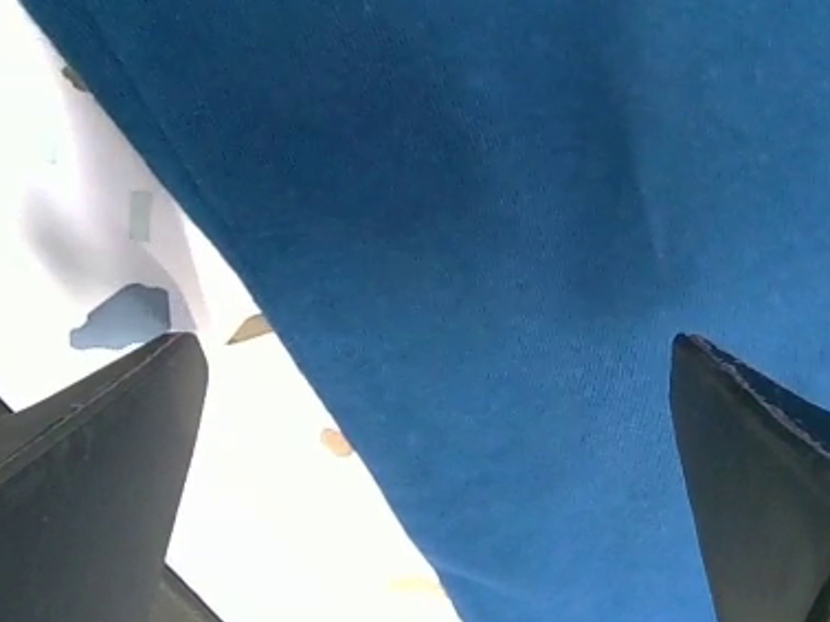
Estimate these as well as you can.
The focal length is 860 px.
I need to move sideways to line up with the blue cloth seen at (556, 23), and the move is 2.0 centimeters right.
Projected onto the approach axis, the distance from the fingertips to the blue cloth seen at (556, 23) comes to 2.3 centimeters.
